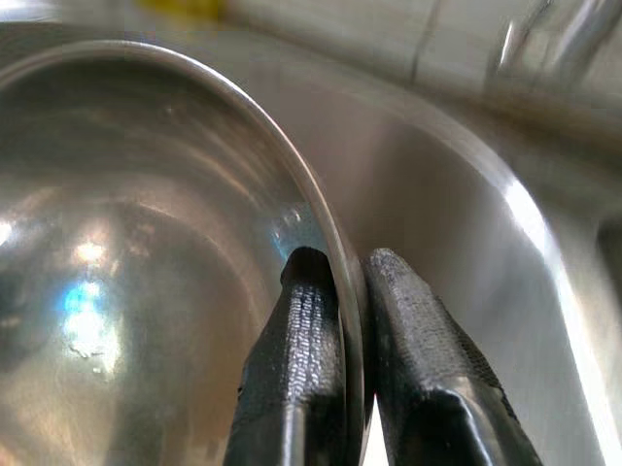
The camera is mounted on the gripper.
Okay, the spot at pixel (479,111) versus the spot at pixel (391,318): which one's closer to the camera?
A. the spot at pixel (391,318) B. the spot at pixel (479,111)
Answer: A
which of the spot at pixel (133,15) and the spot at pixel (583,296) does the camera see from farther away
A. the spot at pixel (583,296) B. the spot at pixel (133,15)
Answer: B
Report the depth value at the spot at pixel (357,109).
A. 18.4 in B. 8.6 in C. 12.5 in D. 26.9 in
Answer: C
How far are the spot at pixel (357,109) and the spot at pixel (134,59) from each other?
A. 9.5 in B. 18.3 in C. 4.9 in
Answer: A
